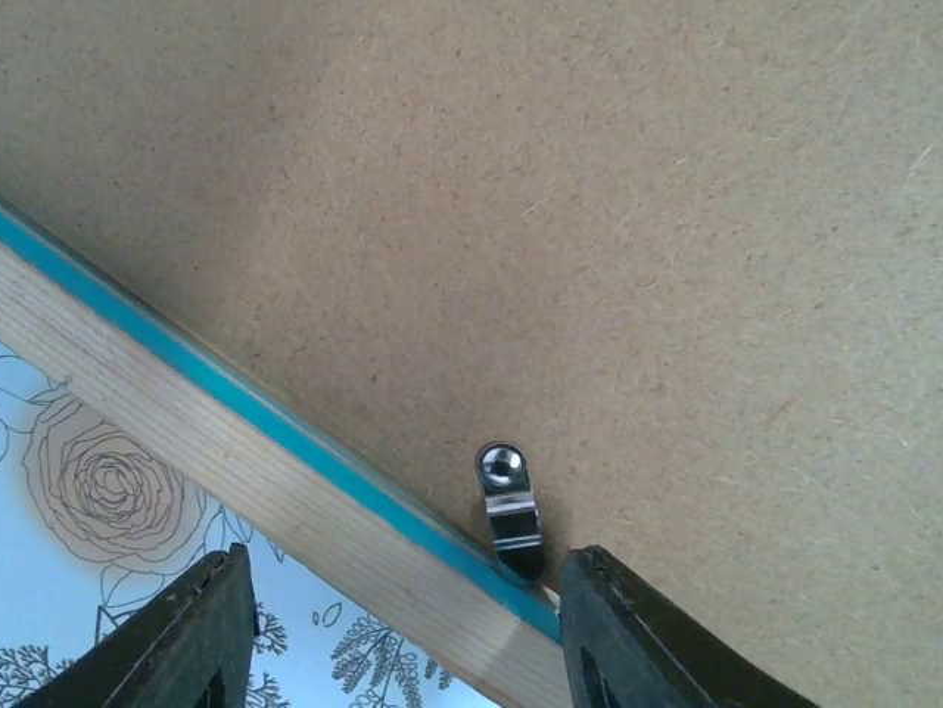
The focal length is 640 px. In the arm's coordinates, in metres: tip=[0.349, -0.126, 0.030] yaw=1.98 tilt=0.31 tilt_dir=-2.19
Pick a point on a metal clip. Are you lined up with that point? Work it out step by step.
Metal clip: at (501, 460)
Spot straight below the gripper: (405, 583)
Offset right in the image ≈ 0.014 m
Offset up in the image ≈ 0.017 m
Image right, in the arm's axes = (cos(yaw), sin(yaw)) = (cos(1.98), sin(1.98)) = (-0.398, 0.917)
Image up, in the arm's axes = (-sin(yaw), cos(yaw)) = (-0.917, -0.398)
Move = offset right * image right + offset up * image up = 0.014 * (-0.398, 0.917) + 0.017 * (-0.917, -0.398) = (-0.021, 0.006) m
New position = tip + move = (0.349, -0.126) + (-0.021, 0.006) = (0.328, -0.120) m
Distance to move = sqrt((-0.021)^2 + 0.006^2) = 0.022 m
Lined up (within 0.02 m)? 0.022 >= 0.02, so no
